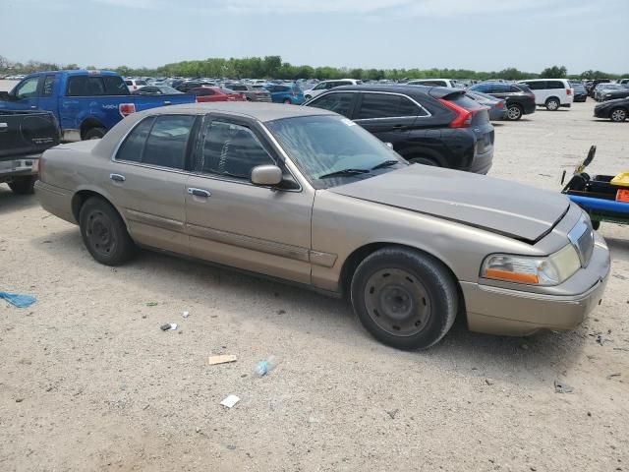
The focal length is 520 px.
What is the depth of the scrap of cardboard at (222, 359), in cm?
351.4
